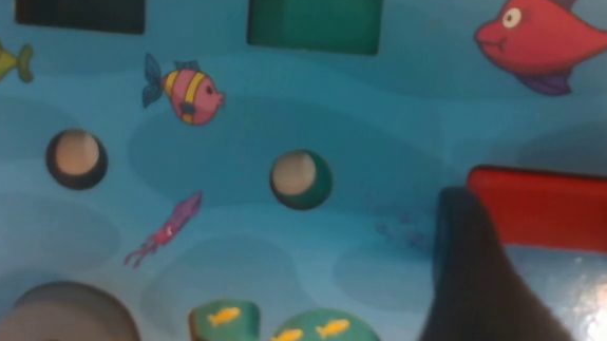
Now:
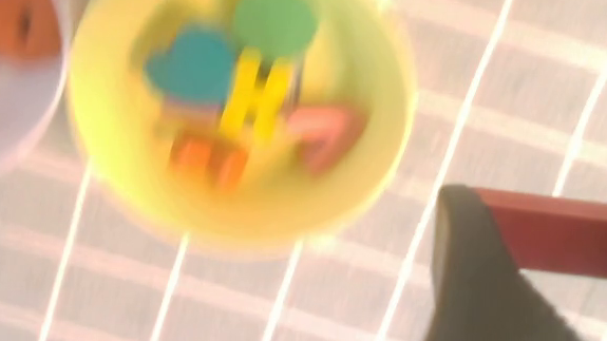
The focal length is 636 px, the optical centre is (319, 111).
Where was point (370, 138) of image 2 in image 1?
out of view
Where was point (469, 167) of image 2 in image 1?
out of view
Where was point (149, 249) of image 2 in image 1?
out of view
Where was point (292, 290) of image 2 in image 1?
out of view
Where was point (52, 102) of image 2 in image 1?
out of view
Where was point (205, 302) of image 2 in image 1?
out of view
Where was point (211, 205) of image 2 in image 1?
out of view
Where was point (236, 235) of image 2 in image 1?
out of view
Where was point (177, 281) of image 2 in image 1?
out of view
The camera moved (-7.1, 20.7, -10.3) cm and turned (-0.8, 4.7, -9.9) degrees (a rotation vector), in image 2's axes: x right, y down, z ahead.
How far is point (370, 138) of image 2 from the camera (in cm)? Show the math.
Same point in image 1: out of view, so can't triangulate
Depth by eye ≈ 25.2 cm
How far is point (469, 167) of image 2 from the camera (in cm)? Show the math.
Same point in image 1: out of view, so can't triangulate
Depth by eye ≈ 27.6 cm
